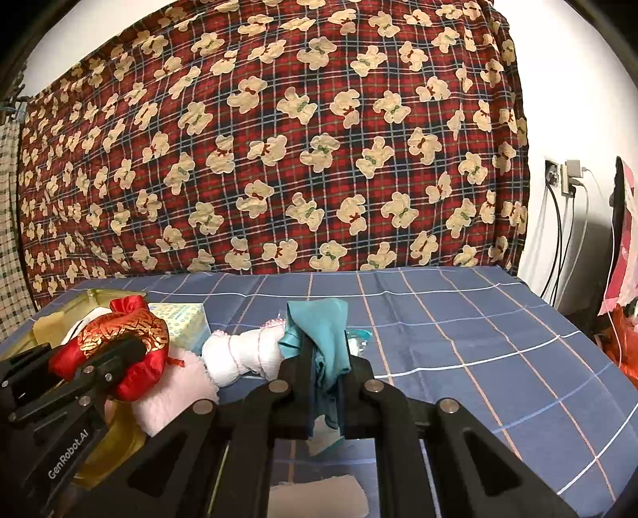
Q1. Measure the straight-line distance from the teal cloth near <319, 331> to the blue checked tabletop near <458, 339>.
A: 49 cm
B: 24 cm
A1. B

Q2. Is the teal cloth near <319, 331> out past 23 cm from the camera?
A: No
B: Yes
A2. A

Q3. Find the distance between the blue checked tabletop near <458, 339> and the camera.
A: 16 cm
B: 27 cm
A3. B

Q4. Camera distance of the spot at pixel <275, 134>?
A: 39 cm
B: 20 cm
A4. A

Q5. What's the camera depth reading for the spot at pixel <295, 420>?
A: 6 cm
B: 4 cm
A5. A

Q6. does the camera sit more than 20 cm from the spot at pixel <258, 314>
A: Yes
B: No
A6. A

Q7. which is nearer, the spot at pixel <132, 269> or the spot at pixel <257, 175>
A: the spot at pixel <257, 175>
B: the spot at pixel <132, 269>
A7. A

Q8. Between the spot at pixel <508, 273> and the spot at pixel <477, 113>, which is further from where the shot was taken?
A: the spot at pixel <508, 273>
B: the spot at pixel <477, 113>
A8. A

